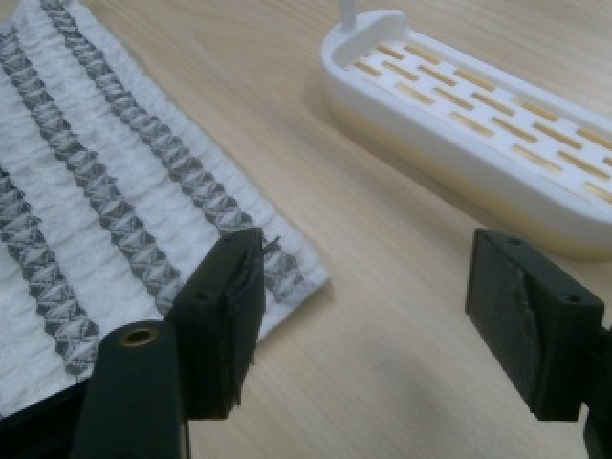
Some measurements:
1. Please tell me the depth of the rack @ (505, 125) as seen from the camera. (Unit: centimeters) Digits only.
18.0
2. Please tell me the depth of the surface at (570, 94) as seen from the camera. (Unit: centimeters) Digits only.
20.3
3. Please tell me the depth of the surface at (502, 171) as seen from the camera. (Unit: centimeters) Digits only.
15.1
